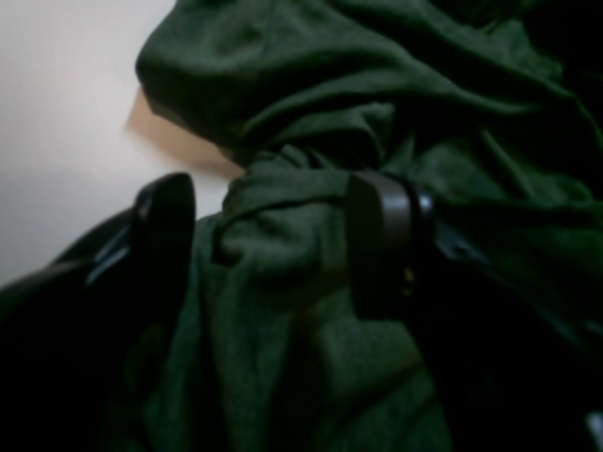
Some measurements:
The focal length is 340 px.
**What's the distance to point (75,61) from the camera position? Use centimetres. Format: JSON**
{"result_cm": 15.2}

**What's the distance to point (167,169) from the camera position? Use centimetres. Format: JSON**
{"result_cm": 15.2}

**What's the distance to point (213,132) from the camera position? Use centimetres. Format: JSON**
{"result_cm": 15.5}

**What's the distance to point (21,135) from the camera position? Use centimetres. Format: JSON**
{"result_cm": 14.0}

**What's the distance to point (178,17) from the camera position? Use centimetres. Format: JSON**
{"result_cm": 14.8}

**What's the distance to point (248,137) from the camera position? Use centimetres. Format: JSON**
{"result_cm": 14.7}

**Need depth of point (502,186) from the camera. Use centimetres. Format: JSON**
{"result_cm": 17.5}

